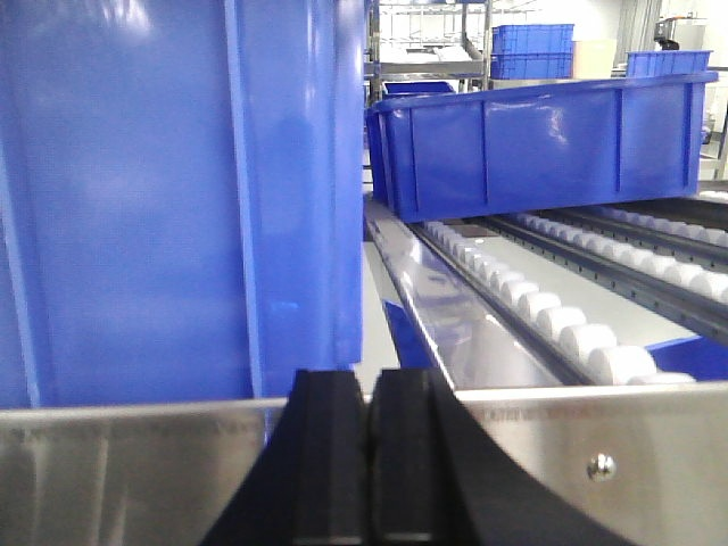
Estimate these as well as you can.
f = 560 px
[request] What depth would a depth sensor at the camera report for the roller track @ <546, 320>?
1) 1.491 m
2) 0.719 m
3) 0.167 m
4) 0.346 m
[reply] 4
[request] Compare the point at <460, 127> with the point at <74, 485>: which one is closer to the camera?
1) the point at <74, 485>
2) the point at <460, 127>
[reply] 1
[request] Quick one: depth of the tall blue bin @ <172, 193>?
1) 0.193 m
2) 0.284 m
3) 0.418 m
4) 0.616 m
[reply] 1
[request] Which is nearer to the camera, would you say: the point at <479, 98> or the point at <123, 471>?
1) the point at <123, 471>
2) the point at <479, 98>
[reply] 1
